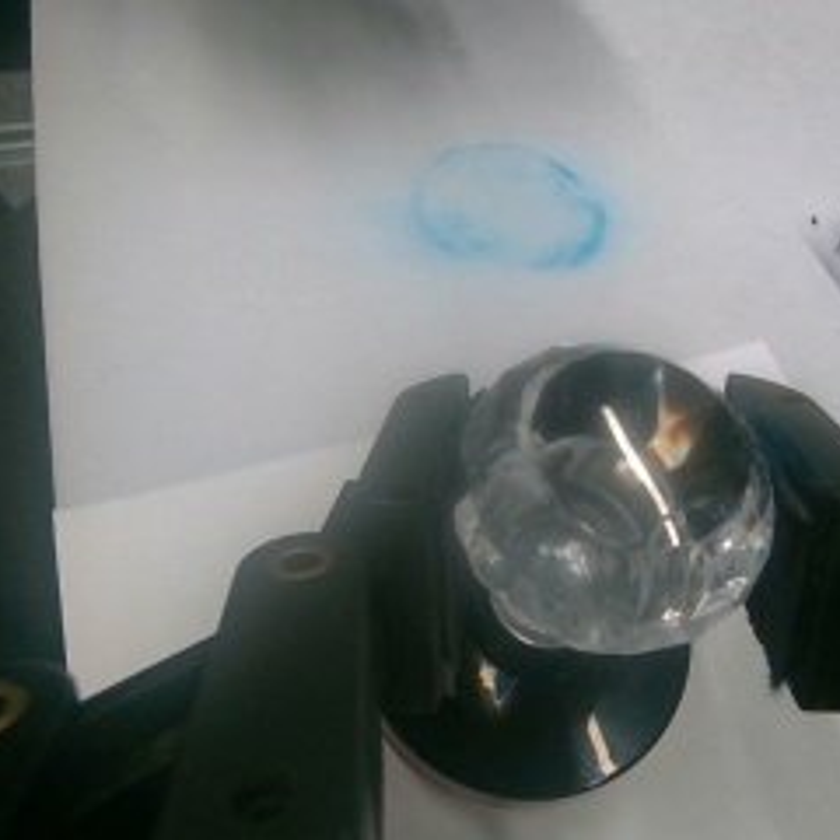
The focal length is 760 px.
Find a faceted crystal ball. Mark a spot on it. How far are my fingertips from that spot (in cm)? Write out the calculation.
Where the fingertips would meet: at (594, 464), depth ≈ 11.2 cm
Faceted crystal ball: at (614, 505), depth ≈ 8.0 cm
Forward = object depth − fingertip depth = 8.0 − 11.2 = -3.2 cm
Right of the fingertips ≈ 0.0 cm
Down from the fingertips ≈ 0.3 cm
Total distance = √(forward² + right² + down²) = √((-3.2)² + 0.0² + 0.3²) = 3.2 cm
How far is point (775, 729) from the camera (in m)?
0.130
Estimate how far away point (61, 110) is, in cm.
18.8
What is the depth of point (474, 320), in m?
0.170
